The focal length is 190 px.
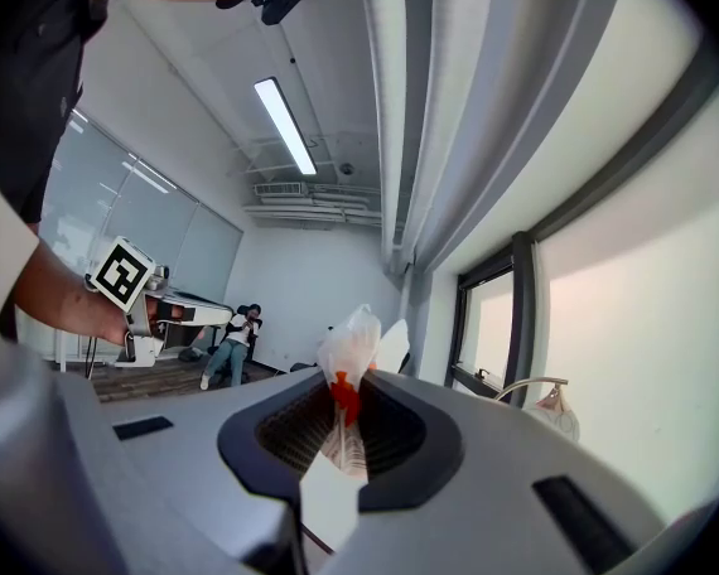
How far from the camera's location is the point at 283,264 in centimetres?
320.8

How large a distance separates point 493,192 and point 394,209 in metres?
0.678

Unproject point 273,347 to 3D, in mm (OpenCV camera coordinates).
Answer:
(-1445, 1025, 2988)

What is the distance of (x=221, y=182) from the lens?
243.1cm

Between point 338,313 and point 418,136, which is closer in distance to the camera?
point 418,136

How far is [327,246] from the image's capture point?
10.464 feet

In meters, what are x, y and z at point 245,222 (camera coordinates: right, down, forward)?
(-2.190, -1.242, 3.207)

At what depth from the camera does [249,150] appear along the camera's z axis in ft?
7.772

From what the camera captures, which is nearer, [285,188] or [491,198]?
[491,198]

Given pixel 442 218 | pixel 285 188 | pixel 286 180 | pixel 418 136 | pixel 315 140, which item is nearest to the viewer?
pixel 442 218

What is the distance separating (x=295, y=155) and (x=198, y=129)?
1799 mm

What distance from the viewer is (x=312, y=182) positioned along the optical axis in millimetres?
2985

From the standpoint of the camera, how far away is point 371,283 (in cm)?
299.6

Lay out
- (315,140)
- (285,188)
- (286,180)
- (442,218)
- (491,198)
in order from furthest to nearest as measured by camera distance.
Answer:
(286,180)
(285,188)
(315,140)
(442,218)
(491,198)

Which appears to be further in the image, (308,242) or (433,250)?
(308,242)

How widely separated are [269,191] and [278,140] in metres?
0.839

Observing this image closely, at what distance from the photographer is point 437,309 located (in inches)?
68.54

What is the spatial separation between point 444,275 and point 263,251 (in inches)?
121.15

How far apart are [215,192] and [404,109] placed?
3.162 metres

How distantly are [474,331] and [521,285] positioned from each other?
755 mm

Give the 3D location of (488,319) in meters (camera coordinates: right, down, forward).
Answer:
(0.948, 0.242, 1.265)

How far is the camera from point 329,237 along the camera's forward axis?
10.553 ft

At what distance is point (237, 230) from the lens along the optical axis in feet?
10.064
